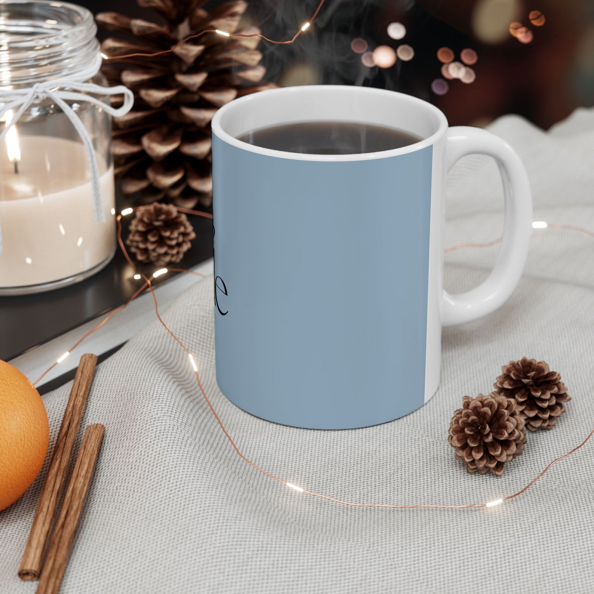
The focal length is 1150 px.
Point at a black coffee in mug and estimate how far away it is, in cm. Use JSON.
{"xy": [328, 138], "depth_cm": 42.1}
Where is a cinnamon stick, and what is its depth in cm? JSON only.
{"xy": [57, 471], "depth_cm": 38.5}
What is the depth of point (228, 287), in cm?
40.3
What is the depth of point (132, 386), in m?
0.421
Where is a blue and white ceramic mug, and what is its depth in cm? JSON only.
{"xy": [343, 259], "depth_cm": 37.9}
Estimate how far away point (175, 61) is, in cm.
54.6
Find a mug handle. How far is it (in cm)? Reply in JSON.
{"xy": [511, 231], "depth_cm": 42.3}
